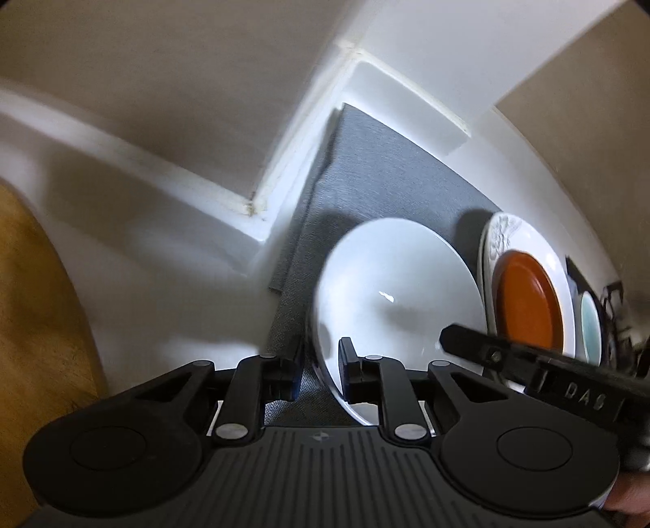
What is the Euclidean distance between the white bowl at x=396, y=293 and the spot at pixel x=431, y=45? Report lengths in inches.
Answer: 8.8 inches
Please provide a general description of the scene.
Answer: The photo shows dishes on a grey mat, set on a white surface in a corner between walls. A large white bowl rests near several upright dishes, including an orange-brown one. A black gripper occupies the lower part of the view, and a wooden object with a curved edge is visible at the left.
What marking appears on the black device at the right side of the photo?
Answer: The black device bears pale lettering that includes the letters "DAS".
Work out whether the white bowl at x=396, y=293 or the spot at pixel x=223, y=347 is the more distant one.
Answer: The white bowl at x=396, y=293
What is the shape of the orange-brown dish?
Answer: Round
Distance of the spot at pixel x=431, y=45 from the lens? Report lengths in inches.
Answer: 8.0 inches
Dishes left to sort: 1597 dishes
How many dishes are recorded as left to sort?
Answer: There are 1597 dishes left to sort.
